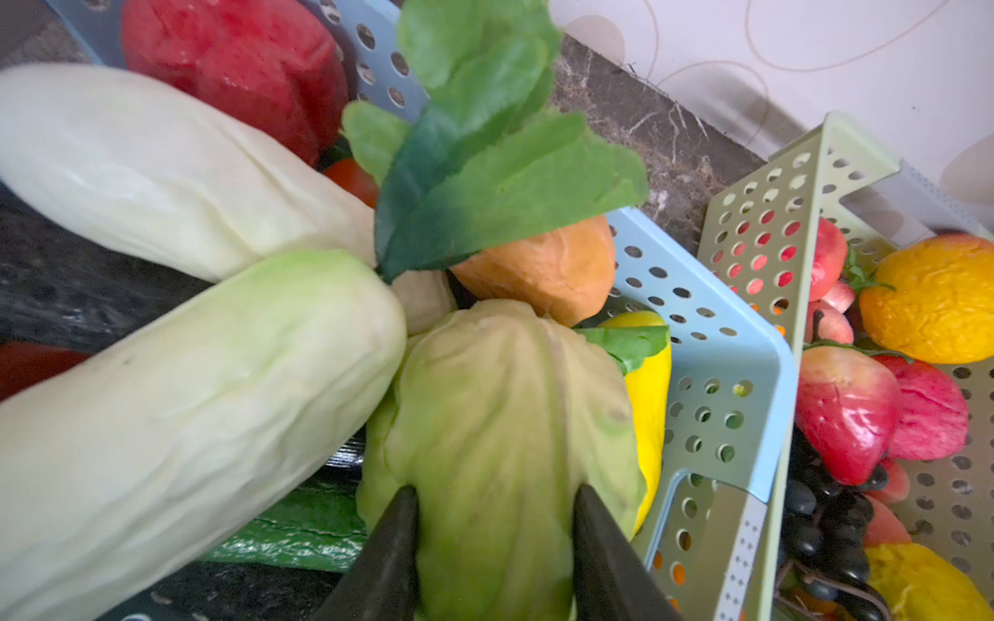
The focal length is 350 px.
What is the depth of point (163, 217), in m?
0.09
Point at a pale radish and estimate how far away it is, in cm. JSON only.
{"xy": [188, 409], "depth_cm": 6.6}
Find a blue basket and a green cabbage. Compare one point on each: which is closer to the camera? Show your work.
Blue basket: pixel (715, 344), depth ≈ 17.3 cm
Green cabbage: pixel (500, 419), depth ≈ 8.0 cm
Compare the depths: 8.0 < 17.3
Closer: green cabbage
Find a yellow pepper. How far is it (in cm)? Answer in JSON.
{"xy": [651, 387], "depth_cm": 16.2}
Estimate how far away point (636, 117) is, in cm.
26.2
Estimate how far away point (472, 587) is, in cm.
7.3
